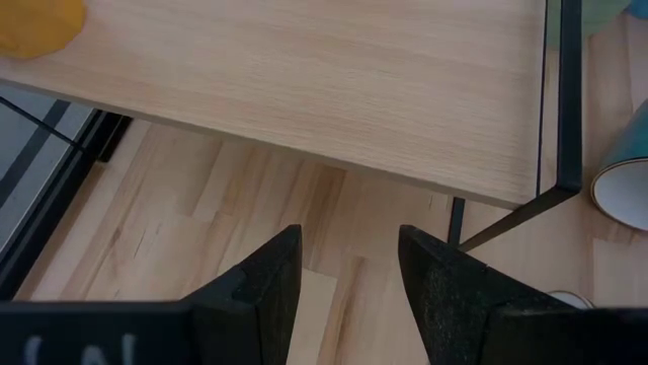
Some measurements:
If I put my fingers on the right side of the orange mug at 42,23, from the camera's view, are they between the orange mug at 42,23 and the ribbed teal ceramic mug at 620,184? -> Yes.
If the arm must approach the ribbed teal ceramic mug at 620,184 from the side without crossing over the orange mug at 42,23 in the image, should it come from the left or right? -> Right.
